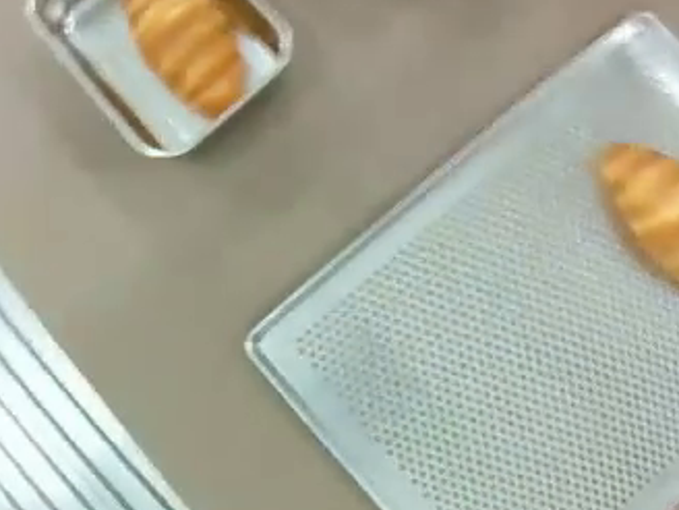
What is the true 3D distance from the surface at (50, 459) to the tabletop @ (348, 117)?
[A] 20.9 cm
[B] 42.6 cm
[B]
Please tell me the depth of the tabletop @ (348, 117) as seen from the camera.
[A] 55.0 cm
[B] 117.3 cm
[A]
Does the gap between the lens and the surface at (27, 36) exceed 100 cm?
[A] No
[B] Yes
[A]
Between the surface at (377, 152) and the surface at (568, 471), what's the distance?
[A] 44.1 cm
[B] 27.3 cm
[B]
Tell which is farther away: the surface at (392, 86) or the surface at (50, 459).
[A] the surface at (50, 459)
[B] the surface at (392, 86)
[A]
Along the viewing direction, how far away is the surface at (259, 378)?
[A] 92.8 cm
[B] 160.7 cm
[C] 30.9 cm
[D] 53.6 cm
[D]
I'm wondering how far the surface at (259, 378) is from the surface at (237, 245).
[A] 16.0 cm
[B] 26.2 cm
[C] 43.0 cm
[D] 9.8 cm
[D]
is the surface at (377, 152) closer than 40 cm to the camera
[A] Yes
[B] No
[B]
